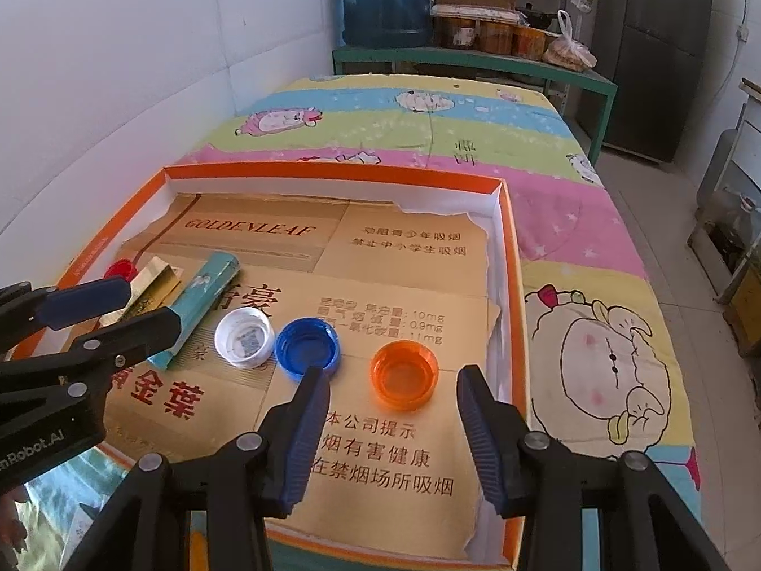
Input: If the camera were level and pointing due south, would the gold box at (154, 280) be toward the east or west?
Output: east
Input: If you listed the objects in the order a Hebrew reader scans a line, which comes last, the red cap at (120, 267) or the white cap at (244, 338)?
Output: the red cap
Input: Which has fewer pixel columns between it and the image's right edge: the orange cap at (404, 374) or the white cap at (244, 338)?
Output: the orange cap
